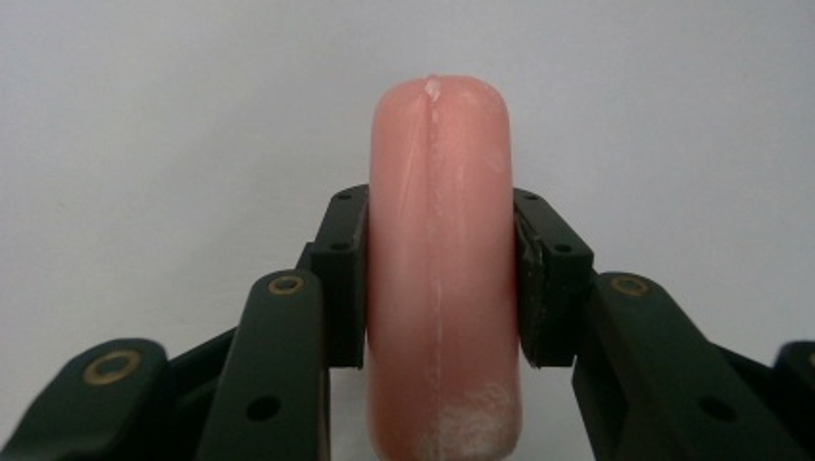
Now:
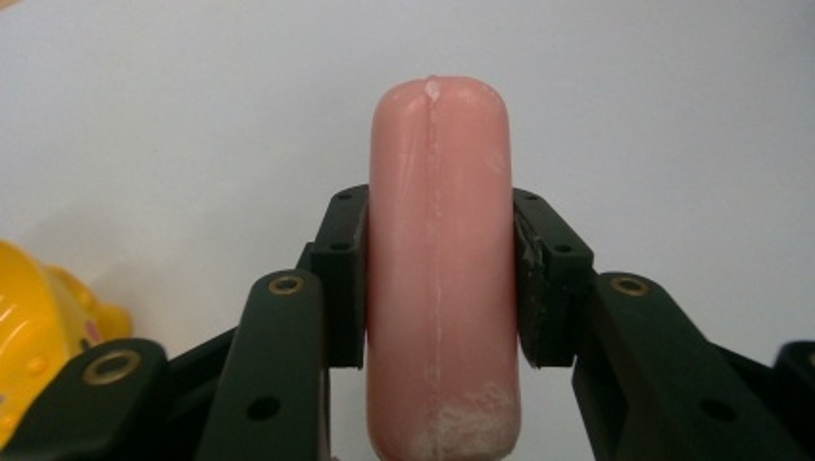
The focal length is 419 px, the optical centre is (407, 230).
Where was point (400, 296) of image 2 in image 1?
moved
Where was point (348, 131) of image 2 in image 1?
[79, 95]
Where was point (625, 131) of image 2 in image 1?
[529, 61]
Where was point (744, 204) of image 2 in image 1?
[703, 166]
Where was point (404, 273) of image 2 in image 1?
moved
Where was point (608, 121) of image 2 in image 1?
[502, 47]
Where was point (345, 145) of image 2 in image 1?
[73, 120]
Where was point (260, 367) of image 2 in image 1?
on the gripper
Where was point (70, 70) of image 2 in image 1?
out of view
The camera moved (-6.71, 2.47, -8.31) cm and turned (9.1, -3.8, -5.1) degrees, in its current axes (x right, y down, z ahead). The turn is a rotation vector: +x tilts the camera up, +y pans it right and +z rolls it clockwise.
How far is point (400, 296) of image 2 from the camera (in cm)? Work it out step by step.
Same point in image 1: it moved, so can't triangulate
Depth by eye ≈ 7.3 cm
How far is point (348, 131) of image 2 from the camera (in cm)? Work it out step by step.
Same point in image 1: (79, 95)
Lens distortion: small
With the camera's turn undone = (79, 95) rotated by (-9.1, 3.8, 5.1) degrees = (143, 145)
Shift in x = 143 - 348 = -205 px
Pixels from centre = 143 - 407 = -264 px
Depth = (focal length × move right - pixels from centre × move ahead) / shift = (419 × (-6.71) - (-264) × (-8.31)) / (-205) = (-2811.49 - 2193.84) / (-205) = -5005.33 / (-205) = 24.4 cm
